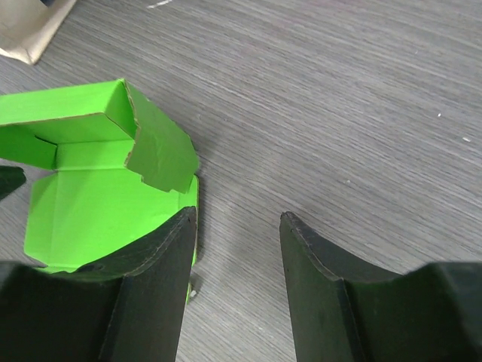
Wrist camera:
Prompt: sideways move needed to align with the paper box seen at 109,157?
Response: left 4.2 inches

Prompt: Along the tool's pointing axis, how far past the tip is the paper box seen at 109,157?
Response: around 3.4 inches

